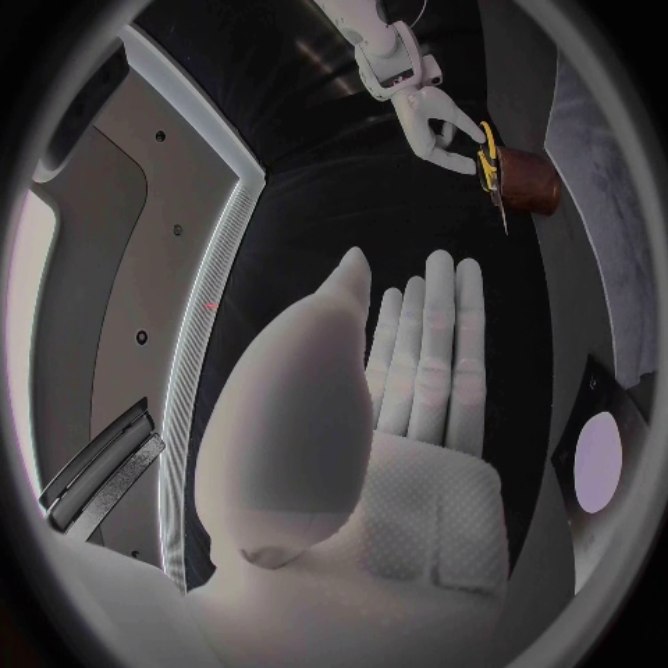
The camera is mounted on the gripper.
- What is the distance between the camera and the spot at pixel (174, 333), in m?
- Close to 0.984m.
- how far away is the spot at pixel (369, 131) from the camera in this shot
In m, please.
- I'd say 1.007m.
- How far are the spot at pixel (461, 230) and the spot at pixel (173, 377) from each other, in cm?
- Looks like 174.5cm.
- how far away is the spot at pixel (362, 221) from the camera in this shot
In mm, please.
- Roughly 859mm.
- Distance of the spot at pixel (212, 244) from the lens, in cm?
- That's 116.9cm.
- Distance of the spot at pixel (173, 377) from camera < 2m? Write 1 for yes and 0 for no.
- 1
